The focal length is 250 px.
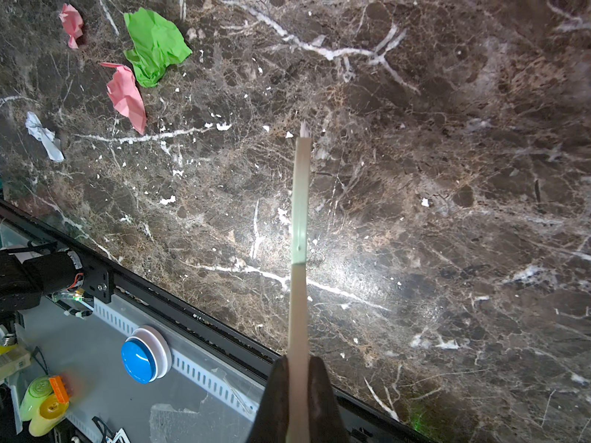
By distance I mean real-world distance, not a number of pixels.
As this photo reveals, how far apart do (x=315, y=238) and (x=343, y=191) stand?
0.190ft

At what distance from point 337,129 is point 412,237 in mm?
123

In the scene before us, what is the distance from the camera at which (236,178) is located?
0.305 m

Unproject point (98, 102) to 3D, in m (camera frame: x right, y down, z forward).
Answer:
(-0.292, -0.165, 0.375)

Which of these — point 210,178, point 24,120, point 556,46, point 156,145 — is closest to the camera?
point 556,46

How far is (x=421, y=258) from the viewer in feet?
0.784

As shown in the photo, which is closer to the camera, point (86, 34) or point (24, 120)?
point (86, 34)

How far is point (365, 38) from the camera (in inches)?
8.91

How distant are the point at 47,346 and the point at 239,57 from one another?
0.771 metres

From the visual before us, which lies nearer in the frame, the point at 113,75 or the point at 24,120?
the point at 113,75

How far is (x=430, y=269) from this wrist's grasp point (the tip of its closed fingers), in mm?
195

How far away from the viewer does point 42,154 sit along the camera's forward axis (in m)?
0.455

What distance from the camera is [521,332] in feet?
0.711

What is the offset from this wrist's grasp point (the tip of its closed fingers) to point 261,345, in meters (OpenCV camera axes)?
(-0.045, 0.106, 0.243)

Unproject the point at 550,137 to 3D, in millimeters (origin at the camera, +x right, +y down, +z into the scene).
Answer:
(192, -59, 190)

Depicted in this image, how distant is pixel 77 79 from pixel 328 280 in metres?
0.464

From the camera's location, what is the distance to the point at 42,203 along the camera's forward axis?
1.593 feet

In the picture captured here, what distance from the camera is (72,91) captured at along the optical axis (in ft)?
1.286

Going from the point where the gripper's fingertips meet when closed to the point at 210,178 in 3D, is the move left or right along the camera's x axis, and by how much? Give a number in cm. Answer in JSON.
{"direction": "left", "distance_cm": 10.7}

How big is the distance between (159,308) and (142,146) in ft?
0.780

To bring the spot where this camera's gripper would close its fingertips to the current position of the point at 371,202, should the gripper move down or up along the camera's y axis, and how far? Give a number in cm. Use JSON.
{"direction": "up", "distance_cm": 7.0}

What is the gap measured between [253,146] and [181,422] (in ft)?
1.534

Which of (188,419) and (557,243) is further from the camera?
(188,419)

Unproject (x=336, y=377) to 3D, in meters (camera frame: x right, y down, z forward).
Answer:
(0.050, 0.178, 0.298)

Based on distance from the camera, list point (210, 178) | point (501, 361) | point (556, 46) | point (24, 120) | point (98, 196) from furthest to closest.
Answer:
point (24, 120) > point (98, 196) > point (210, 178) > point (501, 361) > point (556, 46)

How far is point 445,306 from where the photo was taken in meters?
0.237

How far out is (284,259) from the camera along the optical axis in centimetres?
29.7
